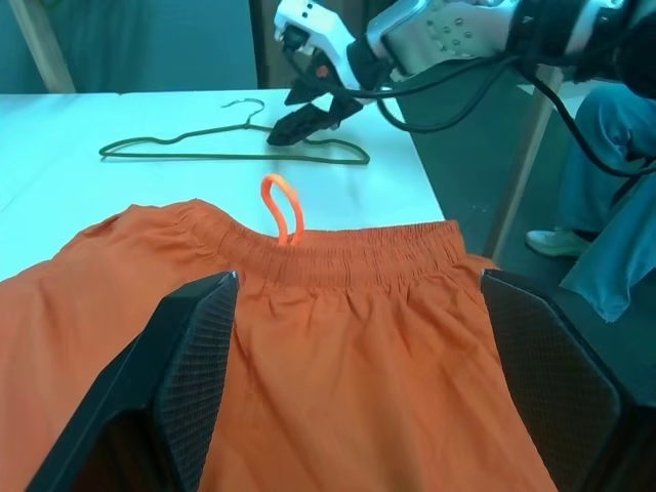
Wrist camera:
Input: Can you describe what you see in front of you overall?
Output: An orange garment with a gathered waistband is spread out in front of my two dark gripper fingers, on a white table. Beyond it, another robot arm with black cables reaches in from the upper right. Part of a person in blue trousers and a light shoe is visible at the right edge.
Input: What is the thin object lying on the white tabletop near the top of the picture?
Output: It is a dark green clothes hanger.
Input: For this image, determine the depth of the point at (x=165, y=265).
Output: 26.1 cm
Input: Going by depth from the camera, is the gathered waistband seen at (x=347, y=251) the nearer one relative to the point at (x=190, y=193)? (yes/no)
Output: yes
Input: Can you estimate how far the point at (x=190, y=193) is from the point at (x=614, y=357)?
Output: 38.5 cm
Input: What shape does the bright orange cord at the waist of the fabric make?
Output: A narrow upright loop
